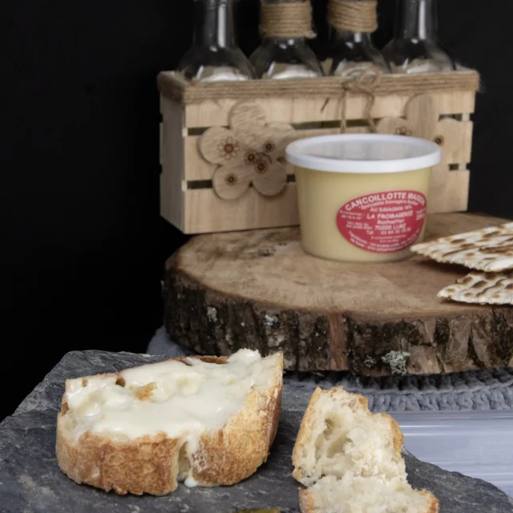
**Question:** Actual length of the white tub lid, please. Answer in a sentence.
**Answer:** The estimated length of the white tub lid is 10.0 centimetres.

**Question:** Any idea how wide the plastic tub of cheese is? Answer in a sentence.
**Answer:** For the plastic tub of cheese, the width is 8.1 centimetres.

**Question:** So how long's the wooden crate? Answer in a sentence.
**Answer:** The length of the wooden crate is about 21.1 centimetres.

**Question:** Estimate depth: the white tub lid. Answer in a sentence.
**Answer:** The distance from the camera to the white tub lid is 94.2 centimetres.

**Question:** The plastic tub of cheese — depth? Answer in a sentence.
**Answer:** From the viewpoint of this photo, the plastic tub of cheese is 88.4 centimetres away.

